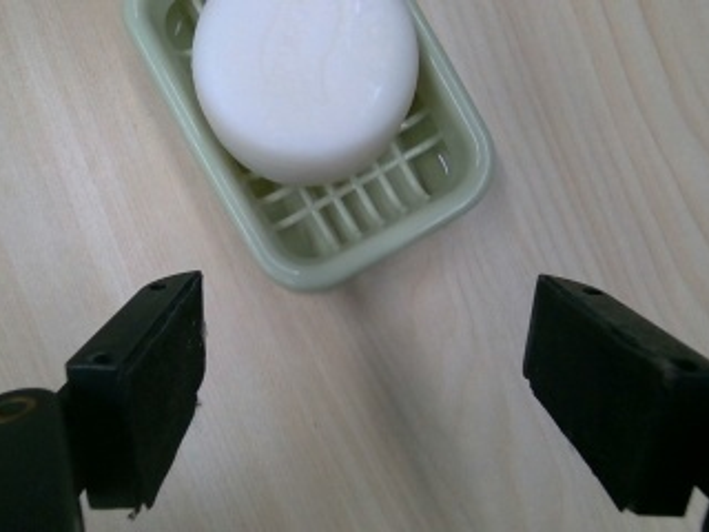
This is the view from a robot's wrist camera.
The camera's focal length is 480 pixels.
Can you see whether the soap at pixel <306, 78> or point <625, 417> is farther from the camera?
The soap at pixel <306, 78> is more distant.
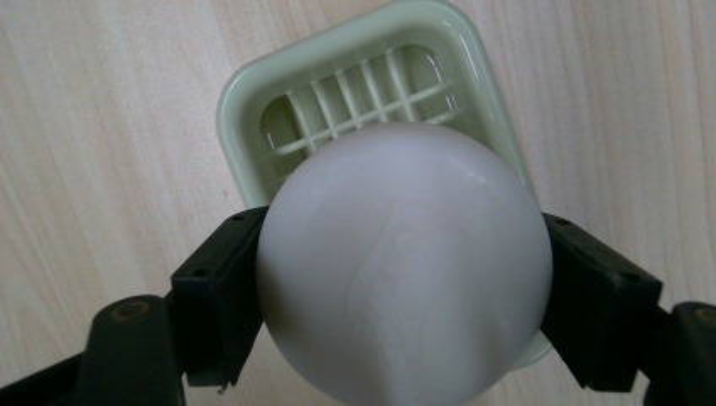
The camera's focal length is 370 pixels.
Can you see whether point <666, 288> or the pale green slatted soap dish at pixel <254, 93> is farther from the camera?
Point <666, 288> is more distant.
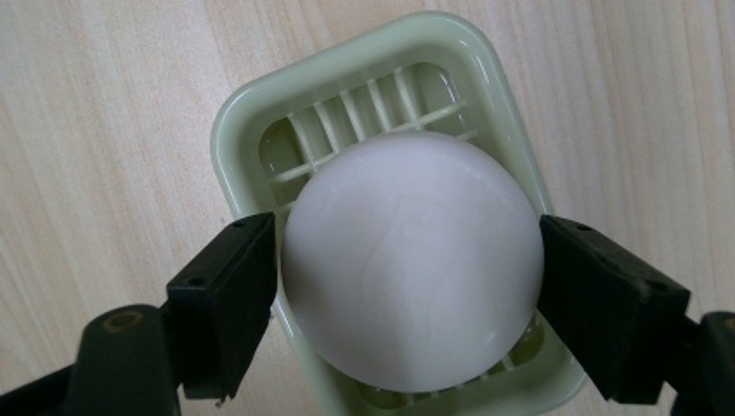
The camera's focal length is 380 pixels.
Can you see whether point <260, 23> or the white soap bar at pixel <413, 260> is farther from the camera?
Point <260, 23> is more distant.
